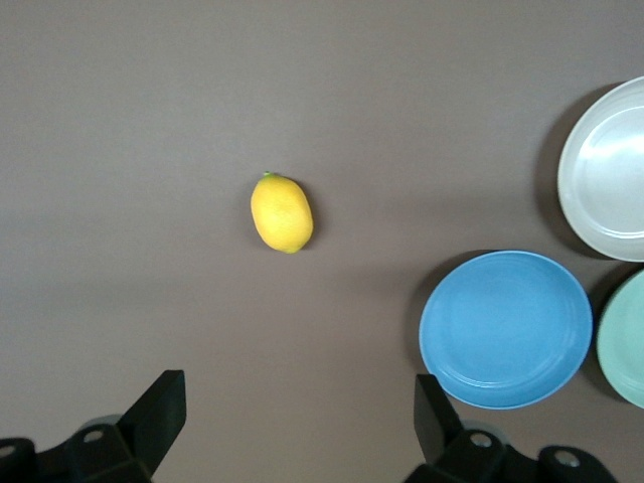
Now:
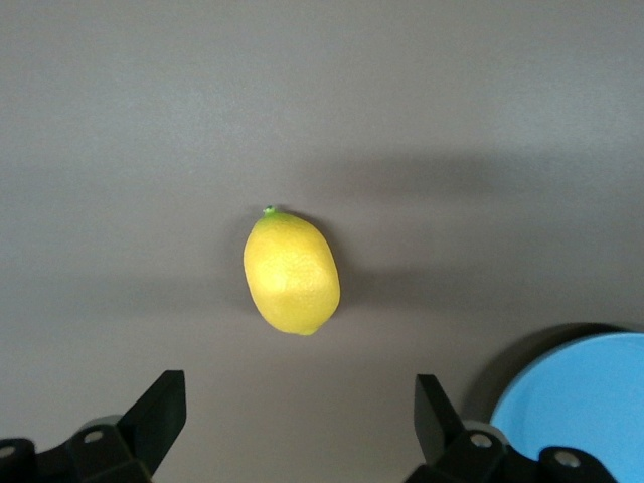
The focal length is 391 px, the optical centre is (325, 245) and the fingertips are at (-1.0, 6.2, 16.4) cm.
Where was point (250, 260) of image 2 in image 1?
[255, 202]
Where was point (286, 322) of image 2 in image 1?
[277, 241]
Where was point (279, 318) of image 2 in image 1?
[273, 238]
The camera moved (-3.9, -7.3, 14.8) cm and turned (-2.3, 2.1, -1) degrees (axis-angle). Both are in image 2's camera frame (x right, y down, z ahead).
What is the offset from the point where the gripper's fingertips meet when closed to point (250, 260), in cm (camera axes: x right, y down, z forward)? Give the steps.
In image 1: (255, 202)
Lens distortion: small
With the camera's turn undone = (255, 202) rotated by (2.3, -2.1, 1) degrees = (241, 184)
Parallax in y = 184 - 260 = -76 px
Pixels from centre = 184 - 245 = -61 px
Depth = (focal length * move down - pixels from centre * move ahead) / parallax = (391 * (-7.3) - (-61) * 14.8) / (-76) = (-2854.3 - (-902.8)) / (-76) = -1951.5 / (-76) = 25.7 cm
Right of the camera = (x - centre x) * depth / focal length = (250 - 325) * 25.7 / 391 = -4.9 cm
Down from the camera = (y - centre y) * depth / focal length = (260 - 245) * 25.7 / 391 = 1.0 cm
Offset = (right, down, depth) - fingertips = (-4.9, 1.0, 25.7) - (-1.0, 6.2, 16.4) = (-3.9, -5.2, 9.3) cm
If I closed now, would that point be between the fingertips? no
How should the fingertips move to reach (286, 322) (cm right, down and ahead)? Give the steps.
In image 1: (277, 241)
Lens distortion: small
With the camera's turn undone = (277, 241) rotated by (2.3, -2.1, 1) degrees = (263, 224)
Parallax in y = 224 - 322 = -98 px
Pixels from centre = 224 - 245 = -21 px
Depth = (focal length * move down - pixels from centre * move ahead) / parallax = (391 * (-7.3) - (-21) * 14.8) / (-98) = (-2854.3 - (-310.8)) / (-98) = -2543.5 / (-98) = 26.0 cm
Right of the camera = (x - centre x) * depth / focal length = (286 - 325) * 26.0 / 391 = -2.6 cm
Down from the camera = (y - centre y) * depth / focal length = (322 - 245) * 26.0 / 391 = 5.1 cm
Offset = (right, down, depth) - fingertips = (-2.6, 5.1, 26.0) - (-1.0, 6.2, 16.4) = (-1.6, -1.1, 9.6) cm
If I closed now, would that point be between the fingertips? no
